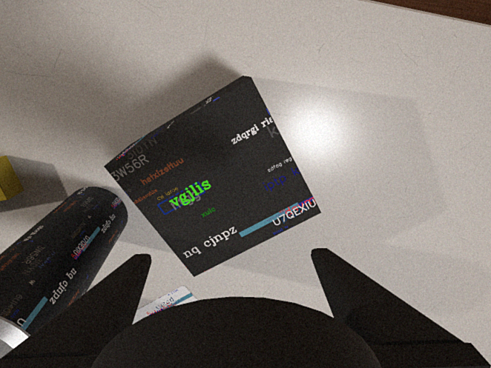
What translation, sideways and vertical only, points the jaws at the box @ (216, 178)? Left 0.8 cm, up 0.3 cm.
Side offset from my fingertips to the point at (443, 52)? Right 16.7 cm.
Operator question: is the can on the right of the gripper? No.
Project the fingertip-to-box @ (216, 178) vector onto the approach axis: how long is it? 7.2 cm.
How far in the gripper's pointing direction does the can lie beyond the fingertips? 2.1 cm.
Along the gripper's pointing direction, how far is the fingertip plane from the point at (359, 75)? 13.3 cm.
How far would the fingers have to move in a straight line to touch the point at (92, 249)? 11.3 cm.
